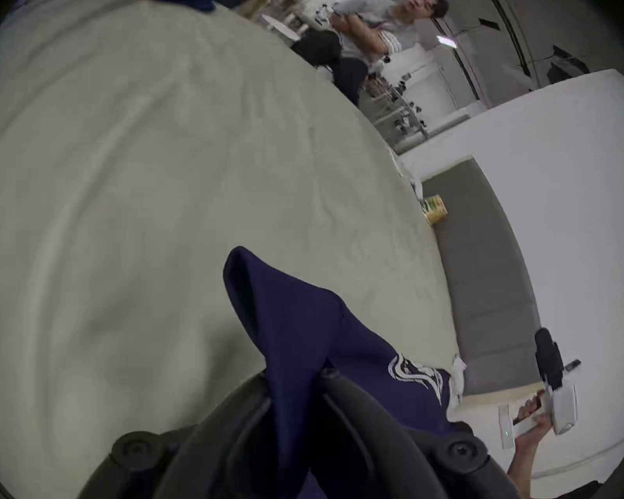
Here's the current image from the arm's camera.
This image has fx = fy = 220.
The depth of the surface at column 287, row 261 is 25 cm.
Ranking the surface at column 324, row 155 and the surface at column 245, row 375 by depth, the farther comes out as the surface at column 324, row 155.
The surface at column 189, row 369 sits 14 cm from the camera.
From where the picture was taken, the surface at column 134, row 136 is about 16 cm away.
